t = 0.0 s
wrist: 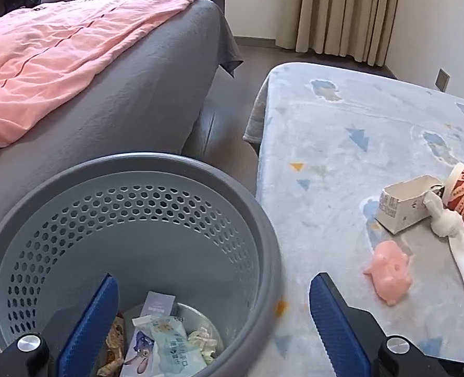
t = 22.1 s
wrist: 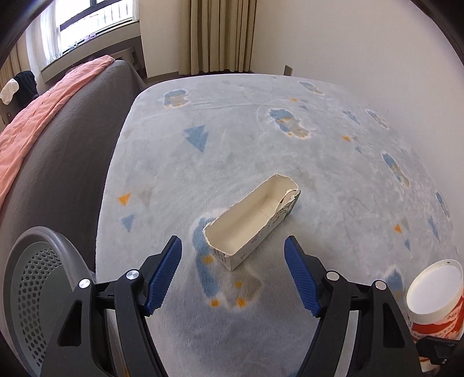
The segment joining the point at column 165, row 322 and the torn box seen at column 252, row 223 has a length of 10.3 cm.
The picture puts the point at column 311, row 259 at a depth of 8.7 cm.
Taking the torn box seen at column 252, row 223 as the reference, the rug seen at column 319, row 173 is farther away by 8.0 cm.
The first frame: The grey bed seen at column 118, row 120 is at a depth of 45.3 cm.
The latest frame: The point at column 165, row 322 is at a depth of 10.6 cm.
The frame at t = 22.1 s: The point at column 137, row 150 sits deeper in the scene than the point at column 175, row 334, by 10.4 cm.
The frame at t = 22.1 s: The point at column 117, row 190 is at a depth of 17.0 cm.
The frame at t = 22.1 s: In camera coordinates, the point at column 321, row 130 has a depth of 25.4 cm.
